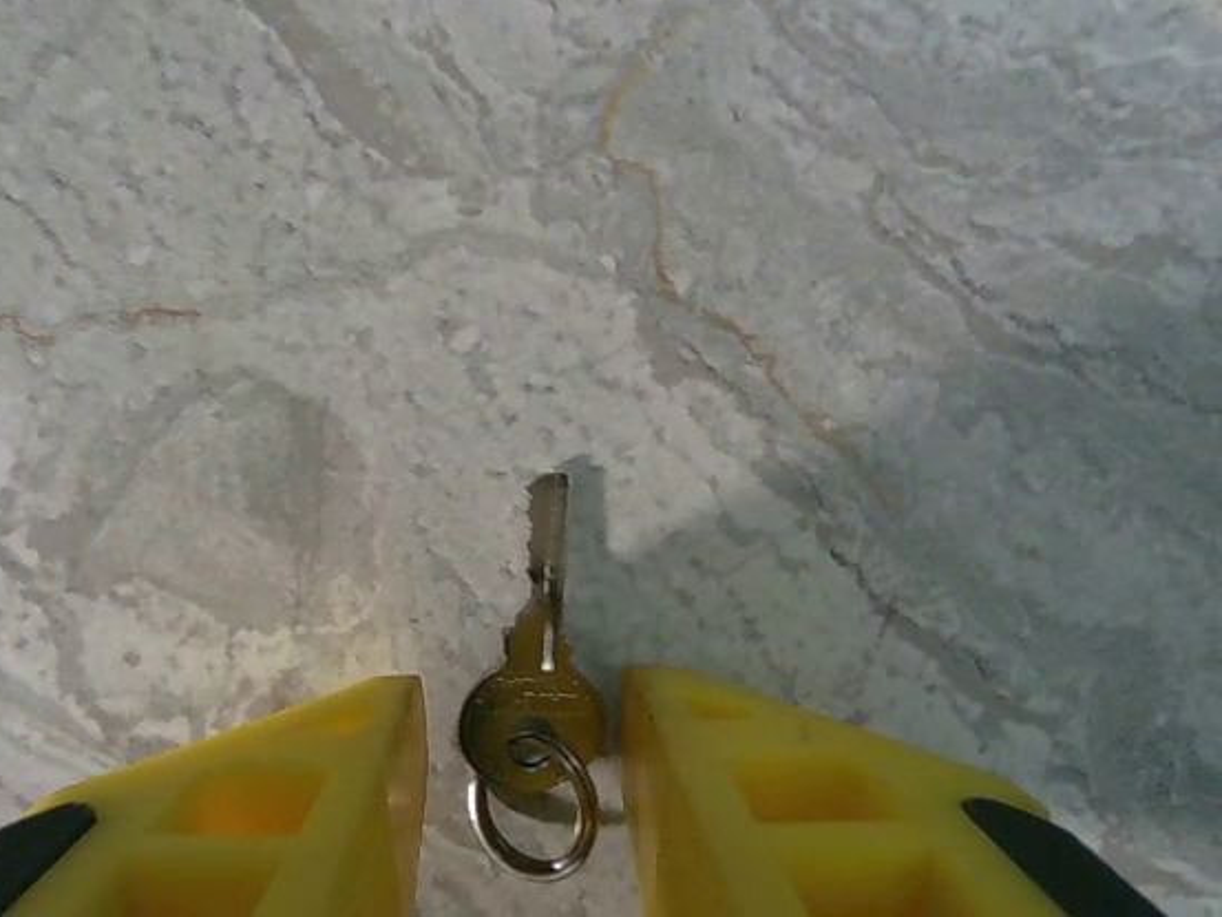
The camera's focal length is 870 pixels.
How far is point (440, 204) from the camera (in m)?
0.09
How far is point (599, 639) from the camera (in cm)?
9.4
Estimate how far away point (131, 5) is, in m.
0.10
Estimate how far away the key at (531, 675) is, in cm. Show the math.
Physical span ≈ 3.3 cm
Endpoints: (531, 485), (531, 792)
Span in pixels = 792 - 485 = 307 px
Depth = focal length × physical span / span in pixels = 870 × 3.3 / 307 = 9.4 cm
